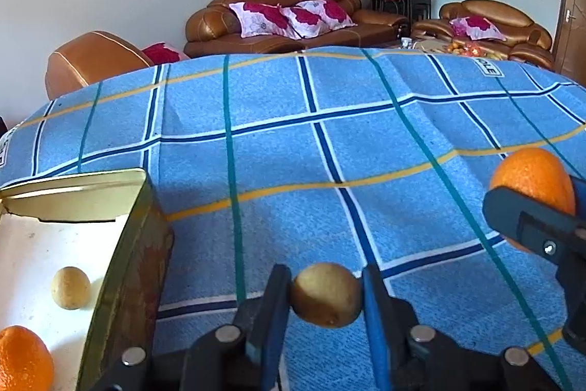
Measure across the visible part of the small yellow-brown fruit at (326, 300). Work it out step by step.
Real size ≈ 2.4 cm
Edge pixels: (326, 262), (326, 328)
Apparent size = 328 - 262 = 66 px
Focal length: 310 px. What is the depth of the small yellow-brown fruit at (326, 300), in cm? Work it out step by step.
Depth = focal length · real size / apparent size = 310 · 2.4 / 66 = 11.3 cm
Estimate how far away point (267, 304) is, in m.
0.092
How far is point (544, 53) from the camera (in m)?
2.433
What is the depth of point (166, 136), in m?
0.251
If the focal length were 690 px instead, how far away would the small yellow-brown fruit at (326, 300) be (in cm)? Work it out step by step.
Depth = focal length · real size / apparent size = 690 · 2.4 / 66 = 25.1 cm
